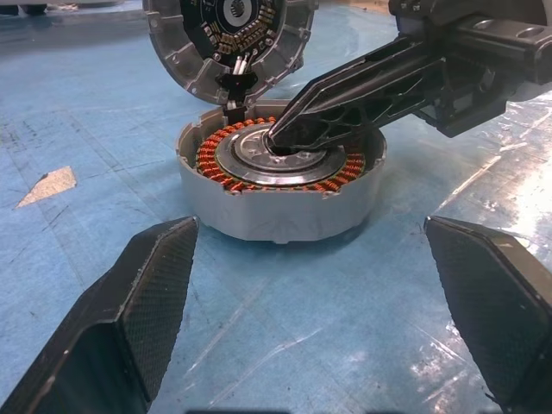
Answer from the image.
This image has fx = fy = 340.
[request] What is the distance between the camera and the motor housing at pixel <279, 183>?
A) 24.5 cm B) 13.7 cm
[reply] B) 13.7 cm
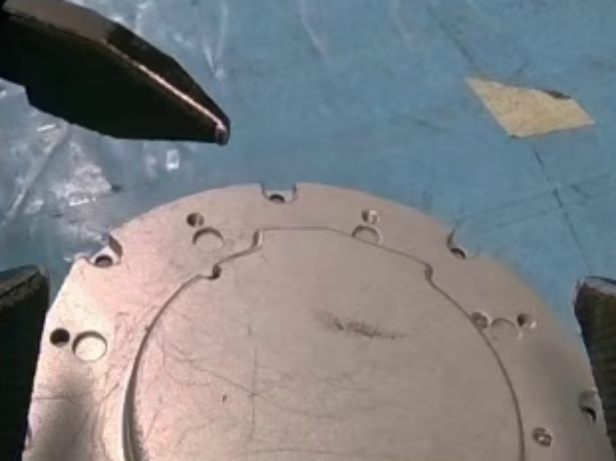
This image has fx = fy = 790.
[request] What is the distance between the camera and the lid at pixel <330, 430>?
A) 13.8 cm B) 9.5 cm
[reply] B) 9.5 cm
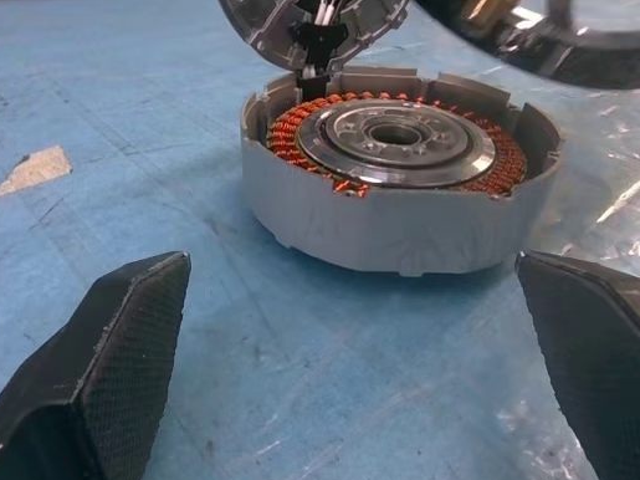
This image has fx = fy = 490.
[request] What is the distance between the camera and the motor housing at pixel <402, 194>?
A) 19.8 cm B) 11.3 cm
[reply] B) 11.3 cm
